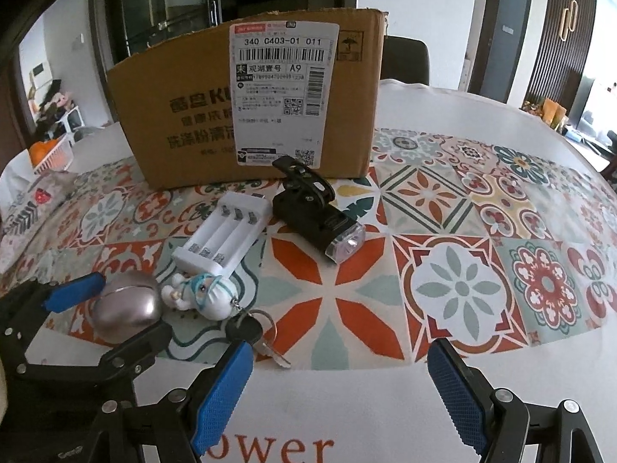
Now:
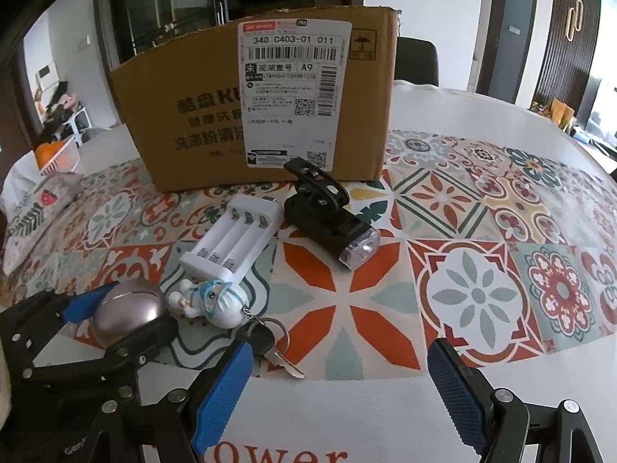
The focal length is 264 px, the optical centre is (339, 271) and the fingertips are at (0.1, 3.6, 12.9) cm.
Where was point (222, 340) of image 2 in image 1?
[212, 332]
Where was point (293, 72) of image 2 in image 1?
[282, 73]
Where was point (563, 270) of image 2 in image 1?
[548, 264]
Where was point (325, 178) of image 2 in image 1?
[312, 175]
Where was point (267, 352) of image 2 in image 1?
[256, 342]
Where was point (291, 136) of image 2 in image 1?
[279, 135]
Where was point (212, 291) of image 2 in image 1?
[203, 284]
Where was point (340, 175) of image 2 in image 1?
[327, 173]
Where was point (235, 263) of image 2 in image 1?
[225, 257]
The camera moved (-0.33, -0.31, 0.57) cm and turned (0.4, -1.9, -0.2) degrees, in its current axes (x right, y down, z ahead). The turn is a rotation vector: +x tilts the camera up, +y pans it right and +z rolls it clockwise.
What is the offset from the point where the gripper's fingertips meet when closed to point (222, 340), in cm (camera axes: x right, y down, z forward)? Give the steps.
Match in image 1: (212, 332)
Lens distortion: too large to triangulate
Depth by eye ≈ 14.3 cm
Right of the camera ≈ -7.0 cm
Down from the camera ≈ 4.1 cm
Offset = (right, down, depth) − fingertips = (-7.0, 4.1, 14.3) − (0.1, 3.6, 12.9) = (-7.1, 0.5, 1.4) cm
Would the fingertips close on that exact spot? no
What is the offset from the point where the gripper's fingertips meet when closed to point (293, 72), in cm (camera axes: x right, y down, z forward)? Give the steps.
Match in image 1: (282, 73)
Lens distortion: too large to triangulate
Depth by eye ≈ 14.0 cm
Right of the camera ≈ -3.1 cm
Down from the camera ≈ -13.5 cm
Offset = (right, down, depth) − fingertips = (-3.1, -13.5, 14.0) − (0.1, 3.6, 12.9) = (-3.2, -17.1, 1.1) cm
Would the fingertips close on that exact spot? no
